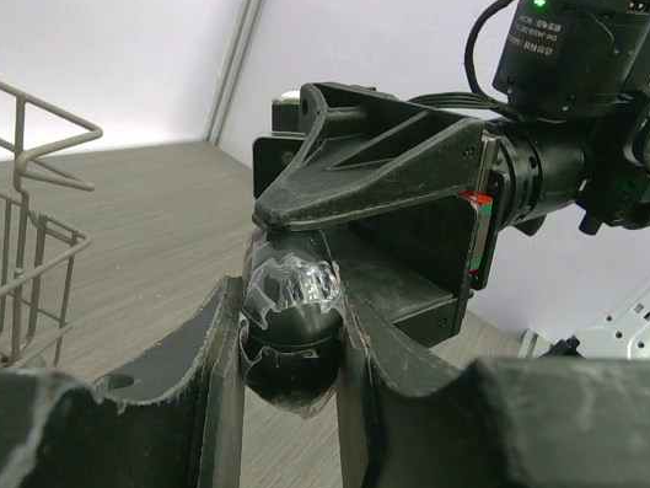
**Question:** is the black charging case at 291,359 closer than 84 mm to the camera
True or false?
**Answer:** False

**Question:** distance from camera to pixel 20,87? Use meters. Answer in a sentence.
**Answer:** From the viewpoint of this photo, pixel 20,87 is 0.639 m away.

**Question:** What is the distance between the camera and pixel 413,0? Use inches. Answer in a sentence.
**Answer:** In this image, the depth of pixel 413,0 is roughly 30.2 in.

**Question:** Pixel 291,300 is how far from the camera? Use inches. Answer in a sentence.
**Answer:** From where the picture was taken, pixel 291,300 is about 4.2 in away.

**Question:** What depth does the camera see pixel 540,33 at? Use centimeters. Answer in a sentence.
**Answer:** Pixel 540,33 lies at roughly 21.1 cm from the camera.

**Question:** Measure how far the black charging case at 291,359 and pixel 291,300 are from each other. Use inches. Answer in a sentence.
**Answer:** The distance of the black charging case at 291,359 from pixel 291,300 is about 0.5 in.

